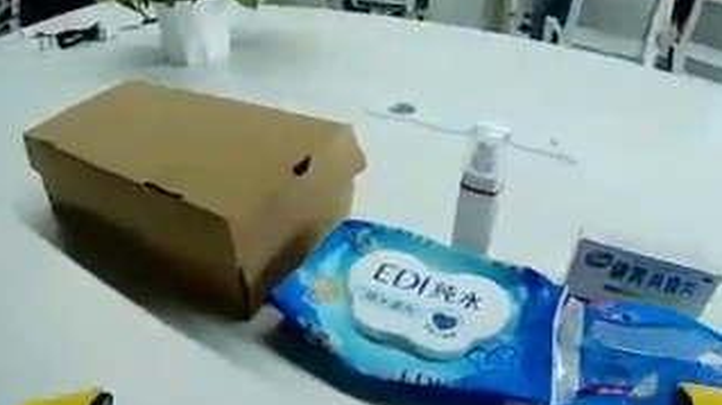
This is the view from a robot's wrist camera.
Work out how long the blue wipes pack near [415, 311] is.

17.6 centimetres

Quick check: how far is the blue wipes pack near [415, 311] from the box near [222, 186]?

15.0 centimetres

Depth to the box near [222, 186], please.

30.6 centimetres

